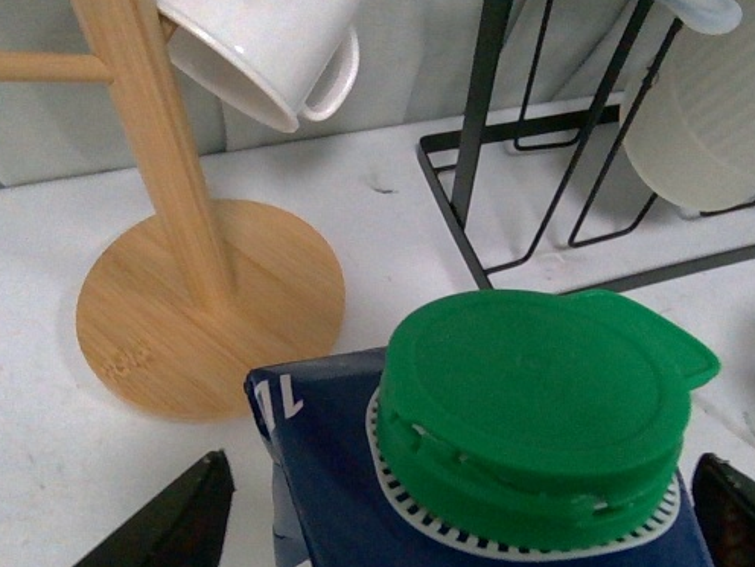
Prompt: How wide is the green cap from the gripper's point of view, in mm? Digits only.
Response: 31

Prompt: depth from camera for the green cap
[mm] Digits only.
Response: 60

